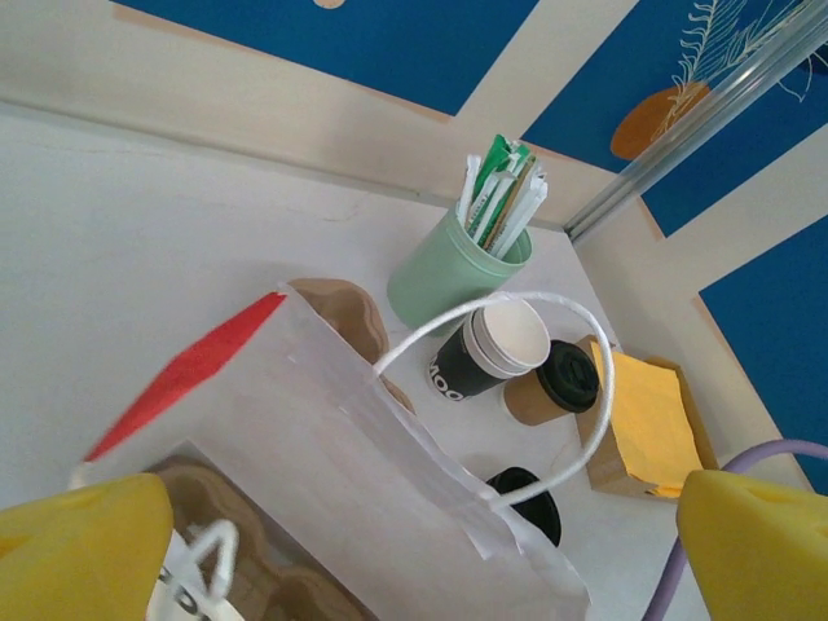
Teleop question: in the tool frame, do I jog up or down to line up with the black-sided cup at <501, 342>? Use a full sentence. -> In the gripper frame, the vertical direction toward the black-sided cup at <501, 342> is down.
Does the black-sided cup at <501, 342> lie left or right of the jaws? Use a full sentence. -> To bring the tool in line with the black-sided cup at <501, 342>, nudge it right.
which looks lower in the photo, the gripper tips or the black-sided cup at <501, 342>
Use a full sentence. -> In the photo, the gripper tips appear lower than the black-sided cup at <501, 342>.
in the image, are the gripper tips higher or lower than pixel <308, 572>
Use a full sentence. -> In the image, the gripper tips appear higher than pixel <308, 572>.
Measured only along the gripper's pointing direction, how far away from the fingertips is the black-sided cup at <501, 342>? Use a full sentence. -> Measured along the approach axis, the fingertips are short of the black-sided cup at <501, 342> by 36.9cm.
